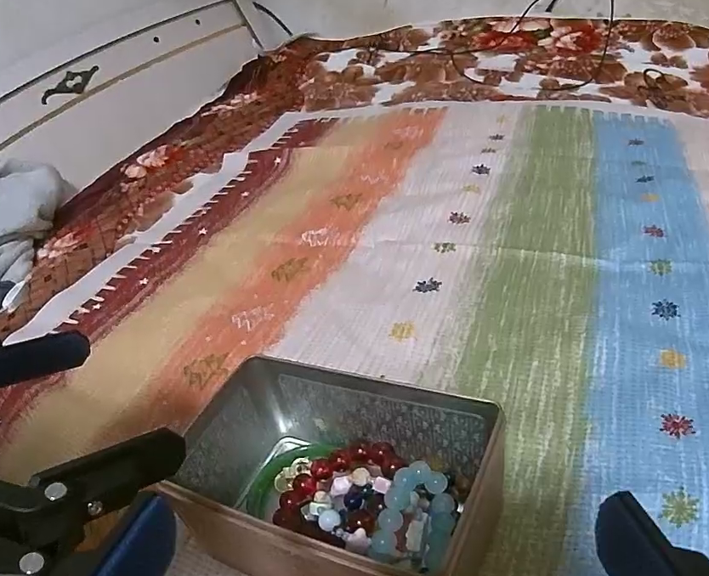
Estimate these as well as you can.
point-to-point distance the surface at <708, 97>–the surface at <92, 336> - 97.3 cm
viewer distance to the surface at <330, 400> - 27.4 cm
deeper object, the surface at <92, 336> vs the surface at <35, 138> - the surface at <35, 138>
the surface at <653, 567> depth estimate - 7.5 cm
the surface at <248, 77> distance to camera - 115.8 cm
